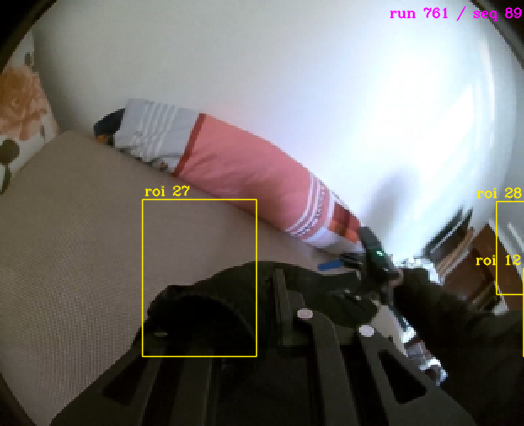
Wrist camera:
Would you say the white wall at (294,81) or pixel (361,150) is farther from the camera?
pixel (361,150)

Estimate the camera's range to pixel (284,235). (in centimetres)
50.8

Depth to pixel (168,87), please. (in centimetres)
29.7

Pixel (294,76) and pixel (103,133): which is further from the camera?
pixel (294,76)

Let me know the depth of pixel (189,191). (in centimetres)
35.7

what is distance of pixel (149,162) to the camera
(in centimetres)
31.8

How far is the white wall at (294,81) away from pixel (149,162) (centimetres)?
33.4

